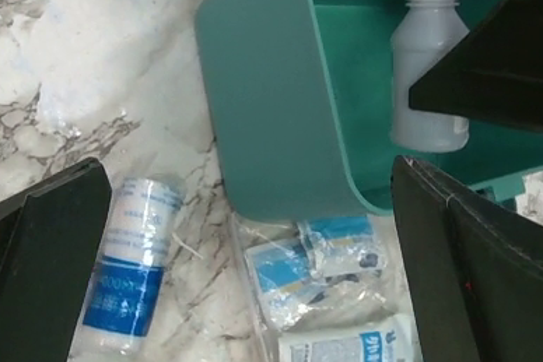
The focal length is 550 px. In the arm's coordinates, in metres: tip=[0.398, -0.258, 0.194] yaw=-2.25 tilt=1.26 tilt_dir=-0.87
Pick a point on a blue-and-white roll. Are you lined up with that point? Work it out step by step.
Blue-and-white roll: pixel (130, 267)
Where the gripper would land if lowered vertically: (89, 228)
Offset right in the picture ≈ 0.013 m
Offset up in the picture ≈ -0.021 m
Picture right, in the arm's axes = (cos(yaw), sin(yaw)) = (cos(-2.25), sin(-2.25)) = (-0.628, -0.778)
Picture up, in the arm's axes = (-sin(yaw), cos(yaw)) = (0.778, -0.628)
Move = offset right × picture right + offset up × picture up = 0.013 × (-0.628, -0.778) + (-0.021) × (0.778, -0.628) = (-0.025, 0.003) m
New position = tip + move = (0.398, -0.258) + (-0.025, 0.003) = (0.373, -0.255) m
Distance to move = √((-0.025)² + 0.003²) = 0.025 m
Lined up (within 0.02 m)? 0.025 ≥ 0.02, so no
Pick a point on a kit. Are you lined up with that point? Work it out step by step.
Kit: pixel (286, 59)
Where the gripper would land if lowered vertically: (89, 228)
Offset right in the picture ≈ 0.061 m
Offset up in the picture ≈ 0.074 m
Picture right, in the arm's axes = (cos(yaw), sin(yaw)) = (cos(-2.25), sin(-2.25)) = (-0.628, -0.778)
Picture up, in the arm's axes = (-sin(yaw), cos(yaw)) = (0.778, -0.628)
Move = offset right × picture right + offset up × picture up = 0.061 × (-0.628, -0.778) + 0.074 × (0.778, -0.628) = (0.019, -0.094) m
New position = tip + move = (0.398, -0.258) + (0.019, -0.094) = (0.417, -0.352) m
Distance to move = √(0.019² + (-0.094)²) = 0.096 m
Lined up (within 0.02 m)? 0.096 ≥ 0.02, so no
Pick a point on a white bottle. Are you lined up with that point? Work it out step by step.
White bottle: pixel (433, 59)
Where the gripper would land if lowered vertically: (89, 228)
Offset right in the picture ≈ 0.143 m
Offset up in the picture ≈ 0.084 m
Picture right, in the arm's axes = (cos(yaw), sin(yaw)) = (cos(-2.25), sin(-2.25)) = (-0.628, -0.778)
Picture up, in the arm's axes = (-sin(yaw), cos(yaw)) = (0.778, -0.628)
Move = offset right × picture right + offset up × picture up = 0.143 × (-0.628, -0.778) + 0.084 × (0.778, -0.628) = (-0.024, -0.164) m
New position = tip + move = (0.398, -0.258) + (-0.024, -0.164) = (0.374, -0.422) m
Distance to move = √((-0.024)² + (-0.164)²) = 0.166 m
Lined up (within 0.02 m)? 0.166 ≥ 0.02, so no
